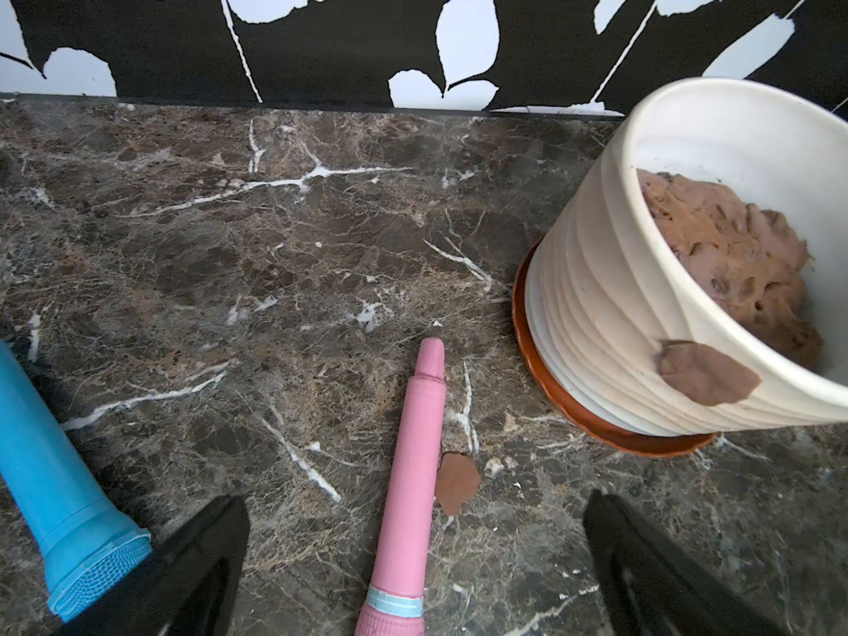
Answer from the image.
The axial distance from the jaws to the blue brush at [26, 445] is 4.1 inches.
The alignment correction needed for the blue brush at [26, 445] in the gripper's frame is 9.8 inches to the left and 3.5 inches down.
